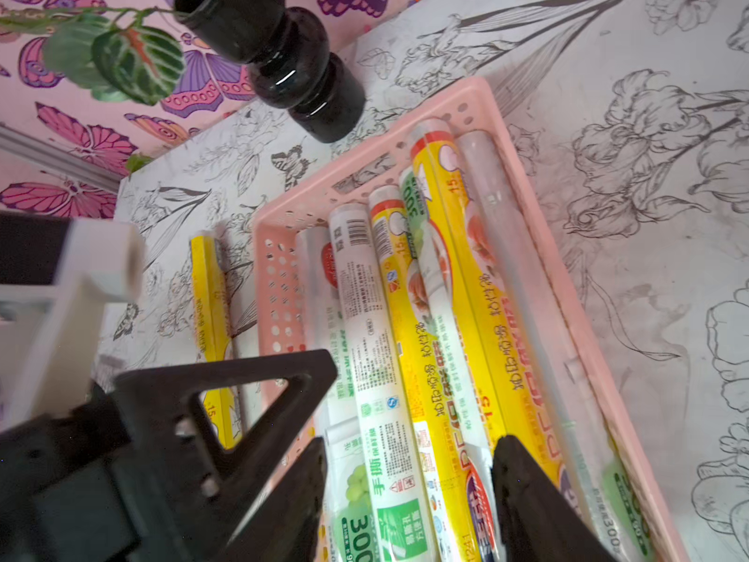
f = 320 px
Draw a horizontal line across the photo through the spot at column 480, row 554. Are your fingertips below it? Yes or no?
No.
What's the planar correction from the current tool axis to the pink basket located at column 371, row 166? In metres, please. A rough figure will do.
The sideways and vertical offset from the gripper's axis to the pink basket located at column 371, row 166 is 0.04 m left and 0.04 m up.
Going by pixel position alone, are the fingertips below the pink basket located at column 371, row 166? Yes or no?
Yes.
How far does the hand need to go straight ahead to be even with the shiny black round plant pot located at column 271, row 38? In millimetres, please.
310 mm from the fingertips.
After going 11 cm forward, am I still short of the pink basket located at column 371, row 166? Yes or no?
Yes.
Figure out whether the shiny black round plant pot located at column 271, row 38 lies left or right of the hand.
It's left for the shiny black round plant pot located at column 271, row 38.
